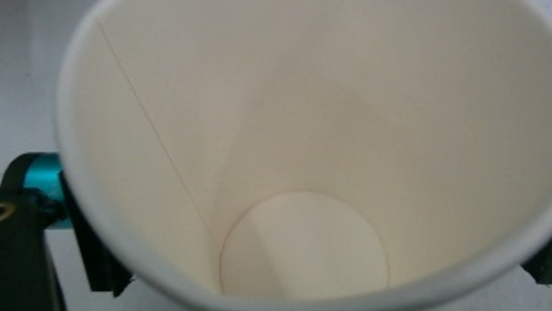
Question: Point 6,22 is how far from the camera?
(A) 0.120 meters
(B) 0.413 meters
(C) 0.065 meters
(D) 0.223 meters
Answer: D

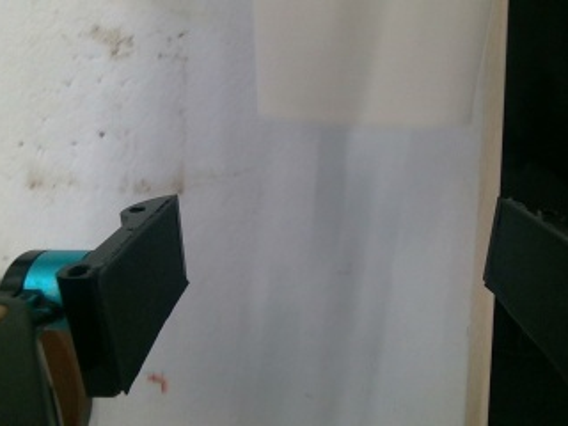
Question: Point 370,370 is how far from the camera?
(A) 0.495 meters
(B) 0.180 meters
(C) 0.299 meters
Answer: B

